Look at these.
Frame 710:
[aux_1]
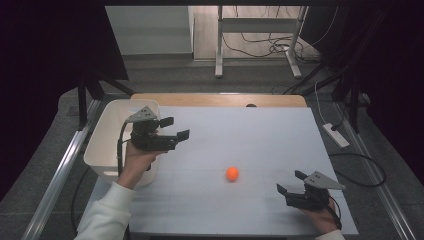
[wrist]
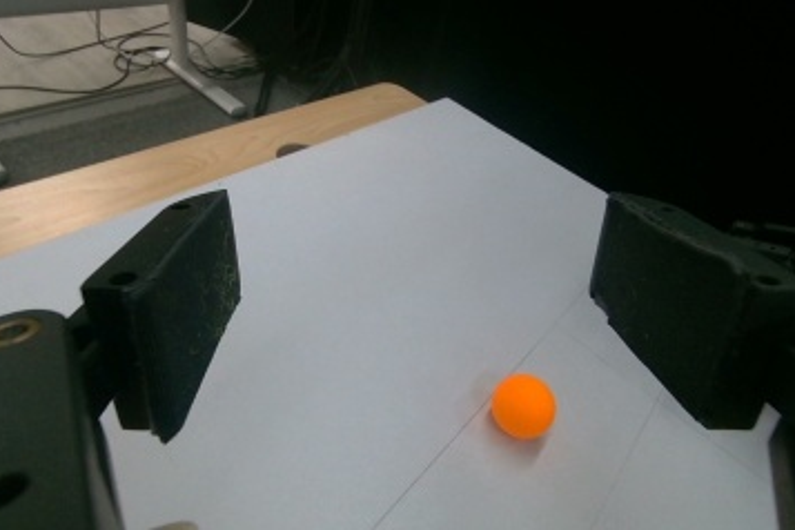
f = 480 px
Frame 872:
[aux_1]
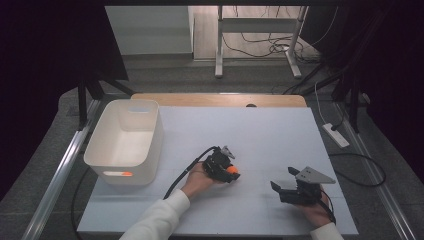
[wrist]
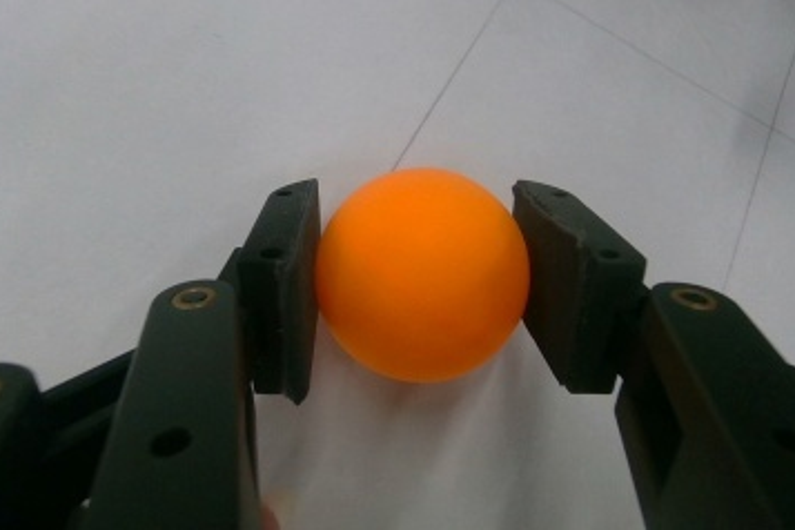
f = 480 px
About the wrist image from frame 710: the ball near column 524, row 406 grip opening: 1.6 inches
